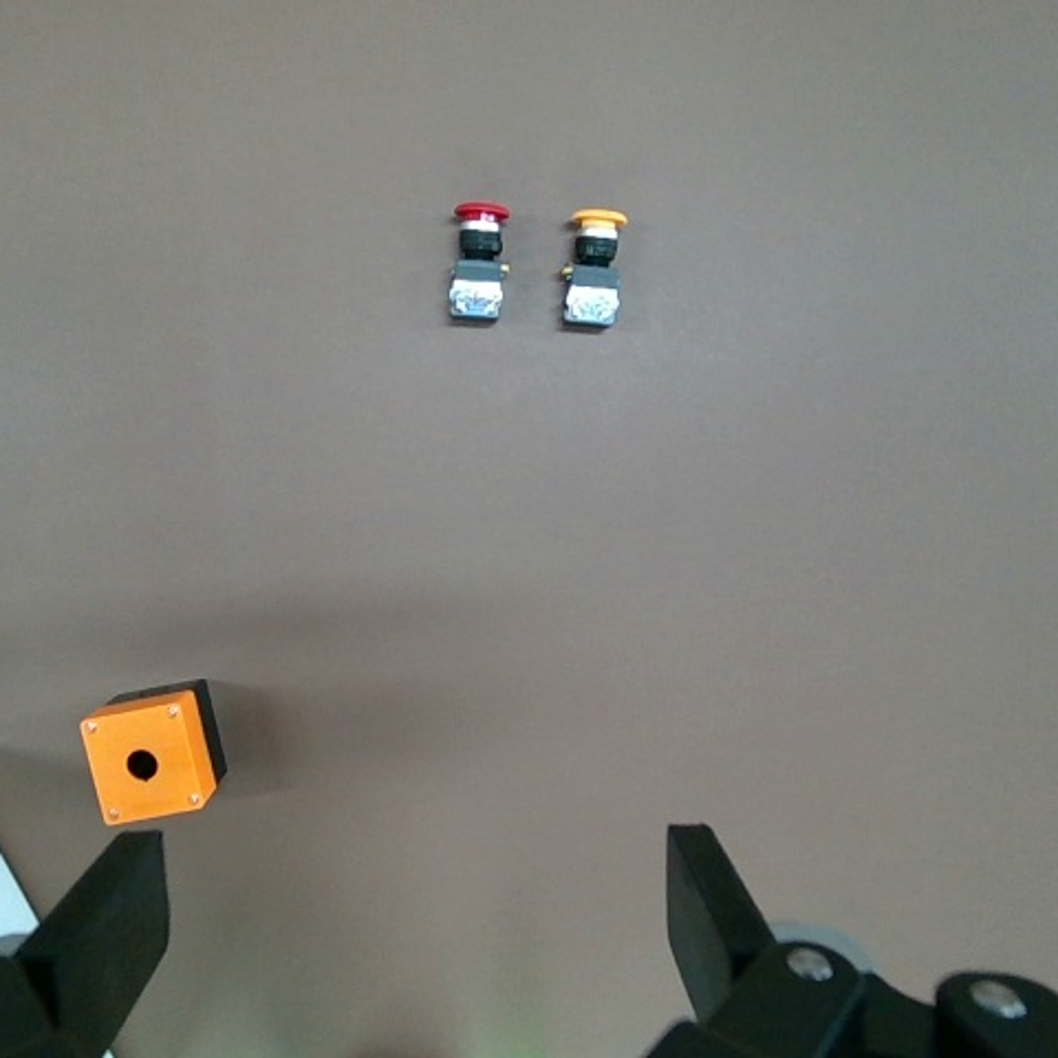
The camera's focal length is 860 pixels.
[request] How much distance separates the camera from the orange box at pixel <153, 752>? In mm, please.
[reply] About 587 millimetres
